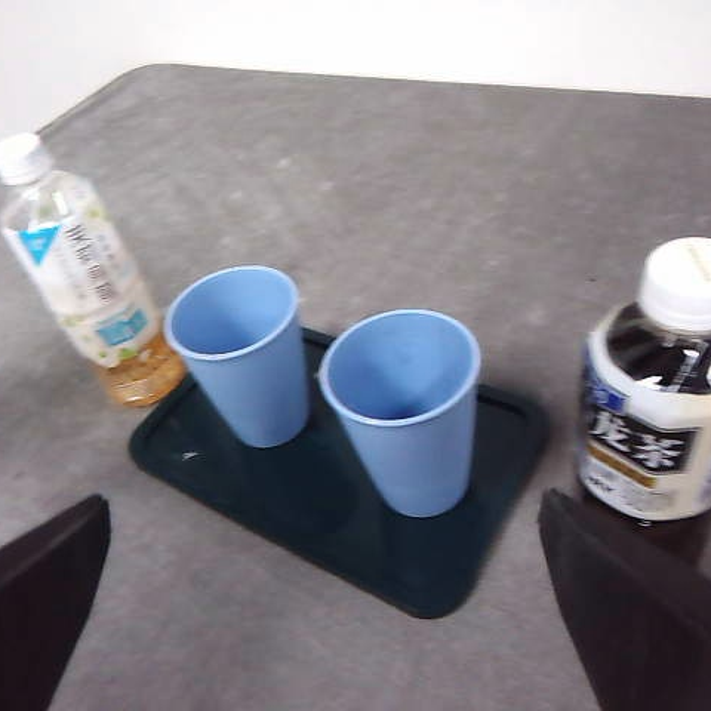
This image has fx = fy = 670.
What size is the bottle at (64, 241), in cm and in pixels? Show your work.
Actual size ≈ 20.6 cm
Opposite edges: (6, 138), (155, 400)
Size in pixels = √((155 - 6)² + (400 - 138)²) = 301 px
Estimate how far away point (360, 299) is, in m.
0.549
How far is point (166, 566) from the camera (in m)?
0.416
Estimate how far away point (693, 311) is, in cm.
21.4
